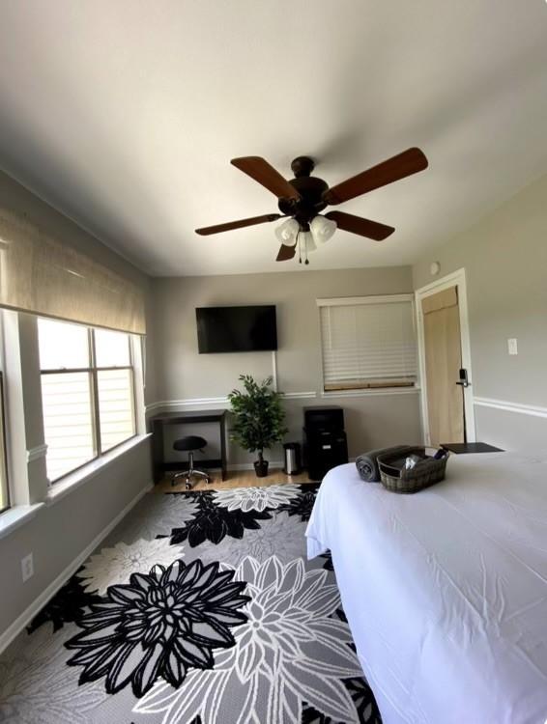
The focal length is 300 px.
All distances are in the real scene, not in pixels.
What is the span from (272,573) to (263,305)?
2.78 meters

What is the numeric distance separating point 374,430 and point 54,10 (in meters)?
4.06

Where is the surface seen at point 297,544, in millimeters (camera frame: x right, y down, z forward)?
(170, 1318, 2164)

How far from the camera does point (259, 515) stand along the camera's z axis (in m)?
2.60

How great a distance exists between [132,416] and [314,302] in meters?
2.53

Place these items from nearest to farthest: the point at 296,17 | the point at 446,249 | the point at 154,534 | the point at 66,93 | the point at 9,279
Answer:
the point at 296,17 < the point at 66,93 < the point at 9,279 < the point at 154,534 < the point at 446,249

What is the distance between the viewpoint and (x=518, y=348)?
230cm

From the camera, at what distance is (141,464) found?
3.18m

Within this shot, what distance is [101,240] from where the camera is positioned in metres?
2.69

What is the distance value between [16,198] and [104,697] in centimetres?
256

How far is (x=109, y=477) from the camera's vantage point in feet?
8.35

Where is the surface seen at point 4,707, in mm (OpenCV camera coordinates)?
(-1092, 1402, 1220)

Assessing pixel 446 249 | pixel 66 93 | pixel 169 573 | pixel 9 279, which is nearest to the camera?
pixel 66 93

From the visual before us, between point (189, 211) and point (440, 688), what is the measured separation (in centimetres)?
262

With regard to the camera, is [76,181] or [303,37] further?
[76,181]

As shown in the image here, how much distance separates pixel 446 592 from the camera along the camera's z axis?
31.9 inches

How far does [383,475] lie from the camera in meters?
1.45

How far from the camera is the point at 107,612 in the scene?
1661 millimetres

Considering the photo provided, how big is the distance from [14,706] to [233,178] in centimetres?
274

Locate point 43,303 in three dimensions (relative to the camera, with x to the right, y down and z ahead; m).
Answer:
(-1.37, -0.35, 1.79)

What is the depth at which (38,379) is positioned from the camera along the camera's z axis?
6.08ft

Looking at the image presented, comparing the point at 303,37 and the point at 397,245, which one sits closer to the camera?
the point at 303,37

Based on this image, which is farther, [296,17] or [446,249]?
[446,249]
